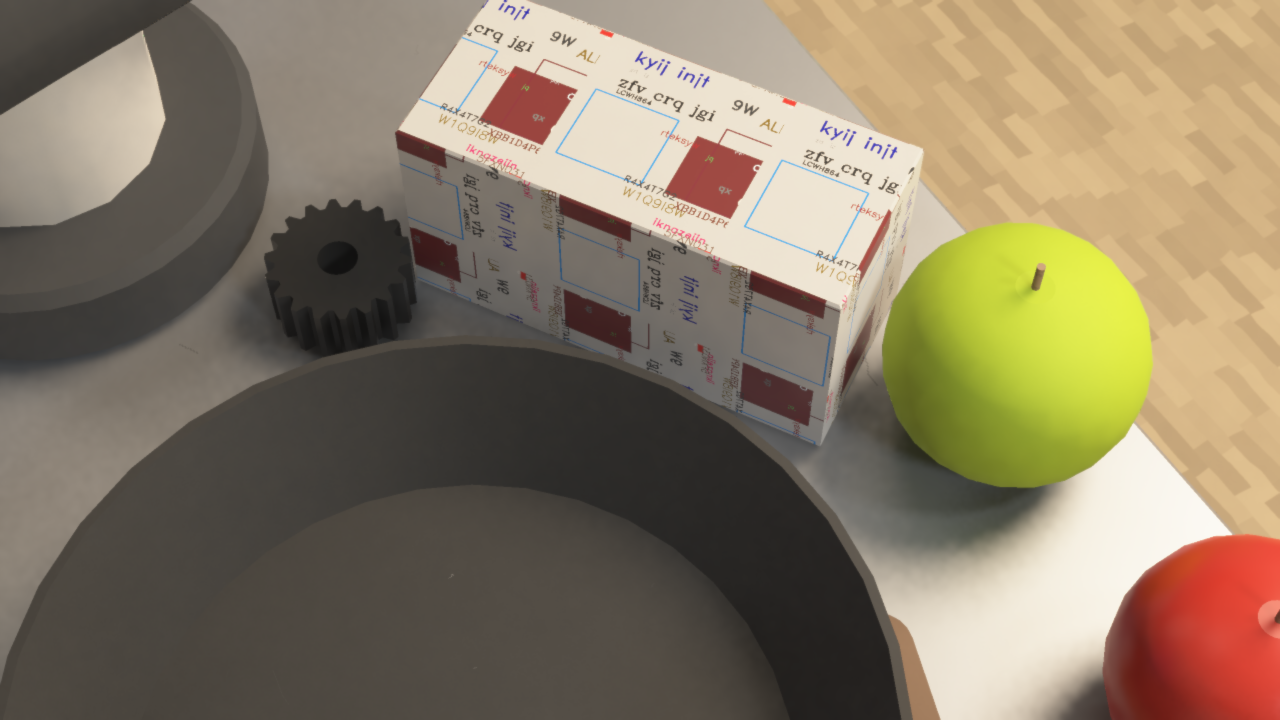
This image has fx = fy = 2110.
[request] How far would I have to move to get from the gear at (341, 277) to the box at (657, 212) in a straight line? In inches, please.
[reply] 4.4 inches
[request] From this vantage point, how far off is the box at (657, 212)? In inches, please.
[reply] 23.5 inches
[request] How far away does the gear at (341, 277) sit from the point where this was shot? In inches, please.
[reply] 25.7 inches
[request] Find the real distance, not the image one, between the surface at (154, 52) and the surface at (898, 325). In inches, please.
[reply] 10.2 inches
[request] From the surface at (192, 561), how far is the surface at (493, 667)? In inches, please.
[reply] 3.6 inches
